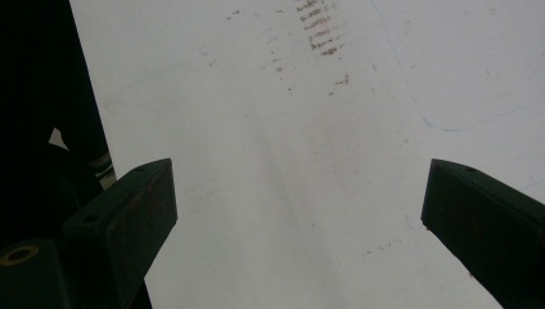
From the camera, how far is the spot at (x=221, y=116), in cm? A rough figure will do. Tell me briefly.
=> The distance between the lens and the spot at (x=221, y=116) is 27 centimetres.
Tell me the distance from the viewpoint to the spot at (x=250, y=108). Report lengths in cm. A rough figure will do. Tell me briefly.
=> The depth of the spot at (x=250, y=108) is 28 centimetres.
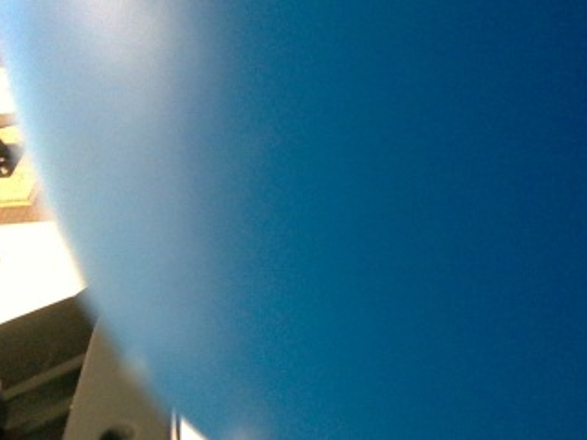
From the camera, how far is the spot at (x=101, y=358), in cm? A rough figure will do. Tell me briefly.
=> The distance between the lens and the spot at (x=101, y=358) is 7 centimetres.
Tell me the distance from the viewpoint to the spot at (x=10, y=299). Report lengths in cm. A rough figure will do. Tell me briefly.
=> The depth of the spot at (x=10, y=299) is 101 centimetres.
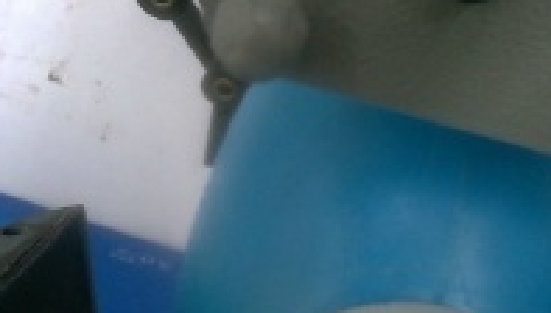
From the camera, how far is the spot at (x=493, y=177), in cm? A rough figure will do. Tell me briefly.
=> The distance between the lens and the spot at (x=493, y=177) is 7 centimetres.
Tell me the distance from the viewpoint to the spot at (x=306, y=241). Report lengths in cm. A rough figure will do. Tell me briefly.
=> The depth of the spot at (x=306, y=241) is 7 centimetres.
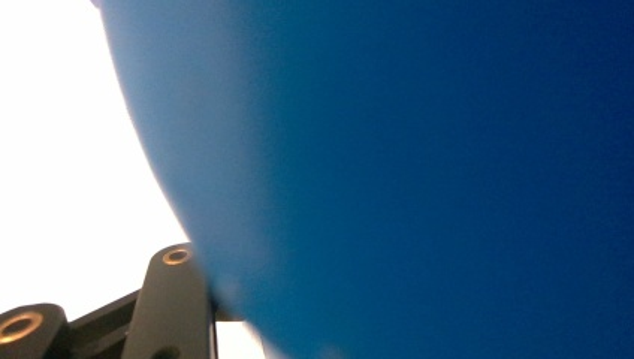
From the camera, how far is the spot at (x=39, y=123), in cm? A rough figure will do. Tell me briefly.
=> The distance between the lens and the spot at (x=39, y=123) is 24 centimetres.
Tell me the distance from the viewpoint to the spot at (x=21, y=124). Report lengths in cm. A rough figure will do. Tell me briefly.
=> The depth of the spot at (x=21, y=124) is 23 centimetres.
